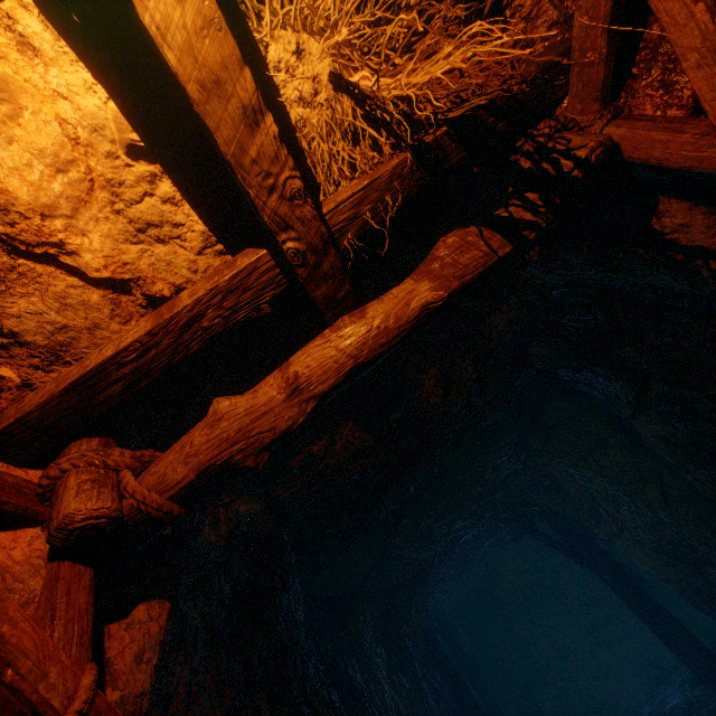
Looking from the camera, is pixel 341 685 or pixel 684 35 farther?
pixel 341 685

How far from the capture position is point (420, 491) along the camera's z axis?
597 cm

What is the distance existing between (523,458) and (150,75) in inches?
297

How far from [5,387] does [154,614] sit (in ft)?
5.55

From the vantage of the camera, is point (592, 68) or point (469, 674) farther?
point (469, 674)

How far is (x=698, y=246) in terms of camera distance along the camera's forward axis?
2.62 metres

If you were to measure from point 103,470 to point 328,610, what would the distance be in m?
5.27

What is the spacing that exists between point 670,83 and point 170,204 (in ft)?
9.93

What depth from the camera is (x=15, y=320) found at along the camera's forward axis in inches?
73.1

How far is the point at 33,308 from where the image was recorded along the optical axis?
187cm

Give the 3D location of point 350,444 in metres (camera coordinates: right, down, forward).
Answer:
(-0.08, 0.99, 4.07)

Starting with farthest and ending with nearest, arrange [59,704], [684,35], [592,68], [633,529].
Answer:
[633,529] > [592,68] > [684,35] > [59,704]

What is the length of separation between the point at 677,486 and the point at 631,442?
700mm

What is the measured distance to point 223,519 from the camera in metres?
3.54

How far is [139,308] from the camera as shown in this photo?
2.12 m

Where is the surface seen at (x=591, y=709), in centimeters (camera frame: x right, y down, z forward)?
(637, 961, 978)

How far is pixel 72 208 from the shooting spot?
179 cm

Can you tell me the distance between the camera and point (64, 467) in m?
1.95

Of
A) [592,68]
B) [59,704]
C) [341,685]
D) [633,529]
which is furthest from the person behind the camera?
[633,529]

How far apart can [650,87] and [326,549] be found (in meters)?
5.88

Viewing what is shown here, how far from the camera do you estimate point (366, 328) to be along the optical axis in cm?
219

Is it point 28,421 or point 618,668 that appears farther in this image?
point 618,668

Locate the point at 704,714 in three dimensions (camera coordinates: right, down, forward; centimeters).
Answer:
(668, 688, 691)
